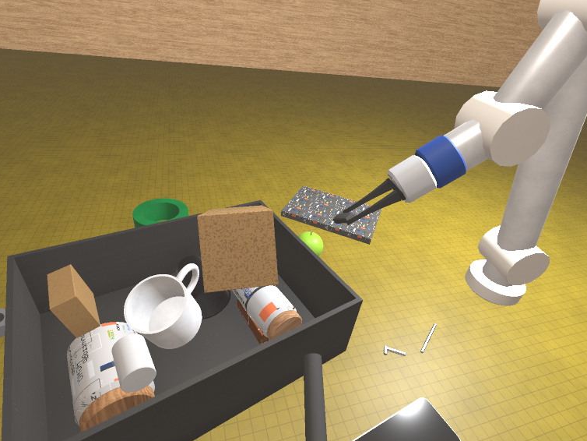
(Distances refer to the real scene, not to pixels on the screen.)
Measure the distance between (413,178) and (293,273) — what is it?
266 millimetres

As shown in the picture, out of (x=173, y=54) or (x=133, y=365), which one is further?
(x=173, y=54)

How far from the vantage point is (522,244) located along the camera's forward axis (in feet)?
1.961

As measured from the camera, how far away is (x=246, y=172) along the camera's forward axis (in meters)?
1.024

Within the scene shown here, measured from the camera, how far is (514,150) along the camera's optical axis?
45.3 centimetres

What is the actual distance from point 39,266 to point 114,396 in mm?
250

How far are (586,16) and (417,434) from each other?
0.555m

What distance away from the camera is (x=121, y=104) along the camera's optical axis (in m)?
1.434

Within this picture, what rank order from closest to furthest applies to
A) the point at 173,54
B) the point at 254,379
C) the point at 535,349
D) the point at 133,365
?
1. the point at 133,365
2. the point at 254,379
3. the point at 535,349
4. the point at 173,54

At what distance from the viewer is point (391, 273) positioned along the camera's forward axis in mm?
705

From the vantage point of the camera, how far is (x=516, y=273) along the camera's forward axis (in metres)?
0.617

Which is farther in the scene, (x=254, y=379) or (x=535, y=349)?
(x=535, y=349)

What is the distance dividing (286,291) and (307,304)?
0.182 feet

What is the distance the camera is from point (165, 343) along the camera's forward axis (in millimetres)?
442

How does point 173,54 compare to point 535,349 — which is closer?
point 535,349

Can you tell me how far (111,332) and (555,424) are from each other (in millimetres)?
632

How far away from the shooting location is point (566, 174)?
4.475ft

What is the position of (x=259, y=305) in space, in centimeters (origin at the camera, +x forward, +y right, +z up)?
(49.1, -5.1, -12.9)

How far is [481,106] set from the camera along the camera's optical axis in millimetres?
470

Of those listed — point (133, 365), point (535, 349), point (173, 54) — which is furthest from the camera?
point (173, 54)

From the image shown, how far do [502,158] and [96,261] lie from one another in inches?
24.90

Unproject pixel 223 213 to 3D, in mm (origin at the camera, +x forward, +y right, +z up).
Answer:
(386, -82, 8)

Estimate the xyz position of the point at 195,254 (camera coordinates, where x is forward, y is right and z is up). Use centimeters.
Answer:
(63.0, -19.0, -6.6)
